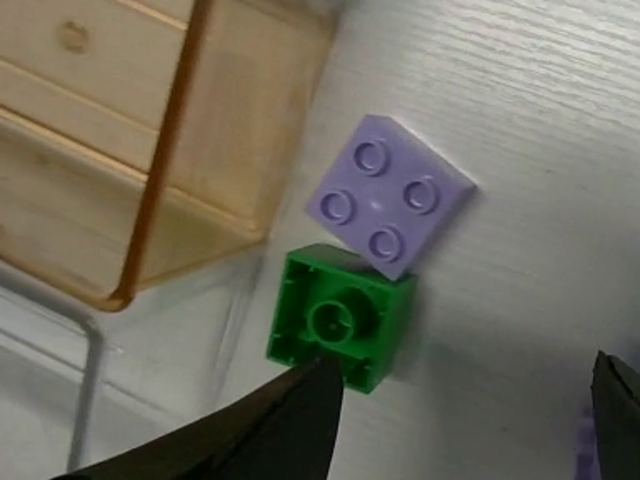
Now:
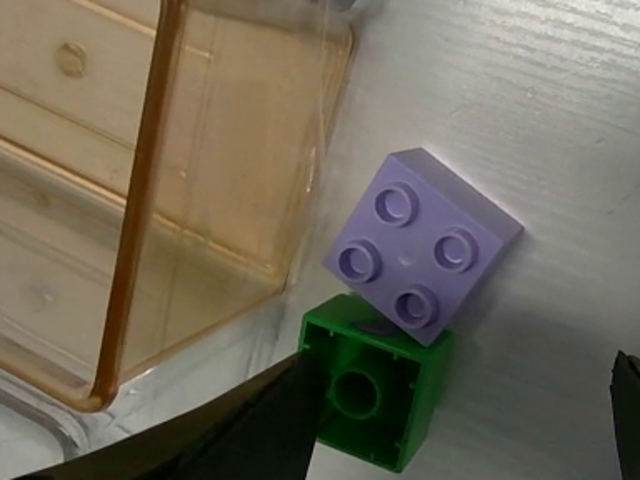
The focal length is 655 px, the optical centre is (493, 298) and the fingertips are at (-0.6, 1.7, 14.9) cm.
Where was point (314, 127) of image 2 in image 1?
[298, 96]
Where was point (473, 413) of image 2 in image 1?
[430, 344]
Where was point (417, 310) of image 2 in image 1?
[386, 247]
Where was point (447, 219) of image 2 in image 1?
[413, 170]
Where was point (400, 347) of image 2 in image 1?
[371, 280]
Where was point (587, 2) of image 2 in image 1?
out of view
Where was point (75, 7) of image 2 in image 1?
out of view
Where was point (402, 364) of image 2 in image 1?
[372, 296]
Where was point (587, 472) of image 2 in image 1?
[530, 397]
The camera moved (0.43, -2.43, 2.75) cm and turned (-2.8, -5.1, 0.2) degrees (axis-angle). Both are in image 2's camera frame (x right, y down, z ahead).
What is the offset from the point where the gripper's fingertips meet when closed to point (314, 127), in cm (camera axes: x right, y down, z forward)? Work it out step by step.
In image 1: (298, 96)
Lens distortion: small
Without the rotation = (298, 96) rotated by (2.8, 5.1, -0.2) degrees = (357, 66)
Parallax in y = 66 − 127 = -61 px
Pixels from centre = 66 − 298 = -232 px
Depth = (focal length × move down − pixels from centre × move ahead) / parallax = (655 × (-2.43) − (-232) × 2.75) / (-61) = (-1591.65 − (-638)) / (-61) = -953.65 / (-61) = 15.6 cm
Right of the camera = (x − centre x) × depth / focal length = (314 − 493) × 15.6 / 655 = -4.3 cm
Down from the camera = (y − centre y) × depth / focal length = (127 − 298) × 15.6 / 655 = -4.1 cm
Offset = (right, down, depth) − fingertips = (-4.3, -4.1, 15.6) − (-0.6, 1.7, 14.9) = (-3.7, -5.8, 0.7) cm
Is that point where the fingertips would close? no
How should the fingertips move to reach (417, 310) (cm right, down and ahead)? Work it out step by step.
In image 1: (386, 247)
Lens distortion: small
Without the rotation = (386, 247) rotated by (2.8, 5.1, -0.2) degrees = (445, 216)
Parallax in y = 216 − 310 = -94 px
Pixels from centre = 216 − 298 = -82 px
Depth = (focal length × move down − pixels from centre × move ahead) / parallax = (655 × (-2.43) − (-82) × 2.75) / (-94) = (-1591.65 − (-225.5)) / (-94) = -1366.15 / (-94) = 14.5 cm
Right of the camera = (x − centre x) × depth / focal length = (417 − 493) × 14.5 / 655 = -1.7 cm
Down from the camera = (y − centre y) × depth / focal length = (310 − 298) × 14.5 / 655 = 0.3 cm
Offset = (right, down, depth) − fingertips = (-1.7, 0.3, 14.5) − (-0.6, 1.7, 14.9) = (-1.1, -1.4, -0.4) cm
Is that point where the fingertips would close? maybe
